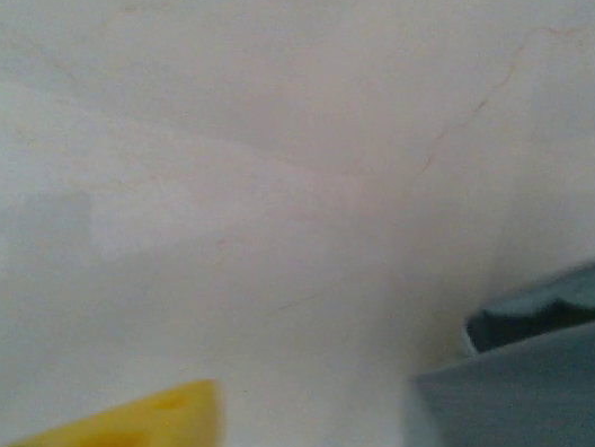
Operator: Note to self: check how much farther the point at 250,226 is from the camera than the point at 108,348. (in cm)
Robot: About 3.1 cm.
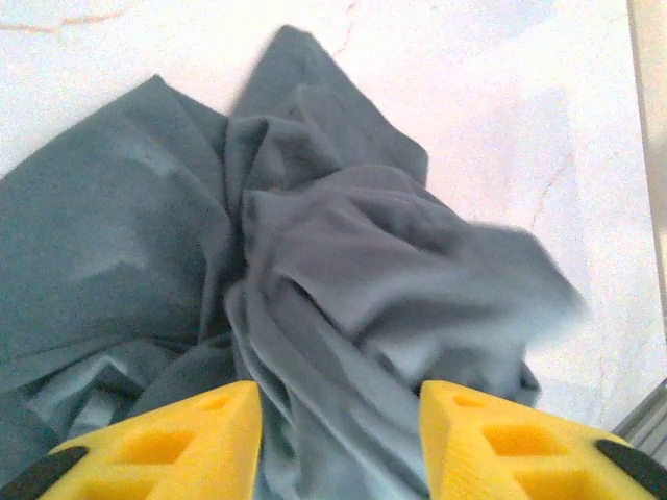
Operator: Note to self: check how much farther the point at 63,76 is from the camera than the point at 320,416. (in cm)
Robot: About 4.6 cm.
